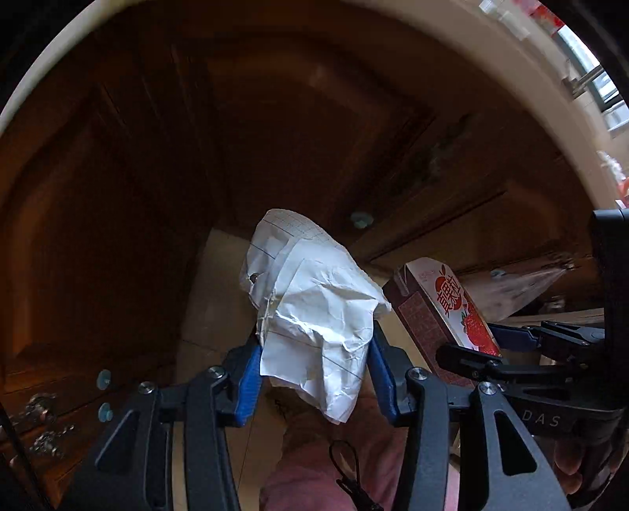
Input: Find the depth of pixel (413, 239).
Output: 43.7 cm
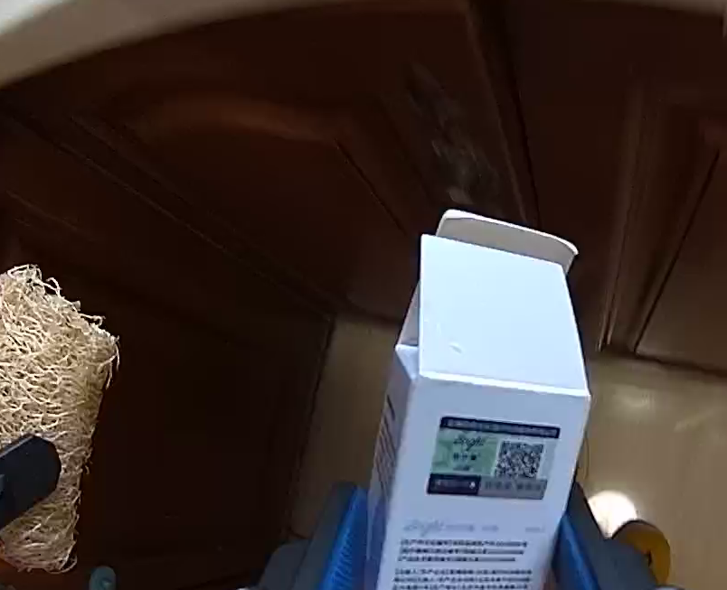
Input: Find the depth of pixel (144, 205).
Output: 49.5 cm
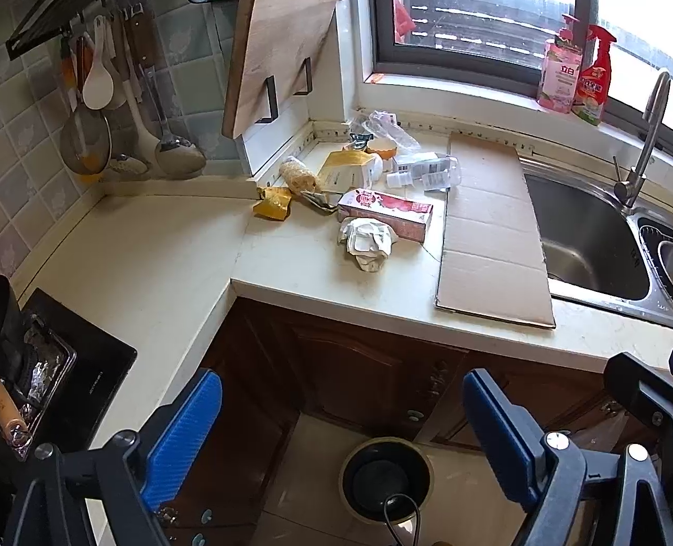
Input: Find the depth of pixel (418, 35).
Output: 70.3 cm
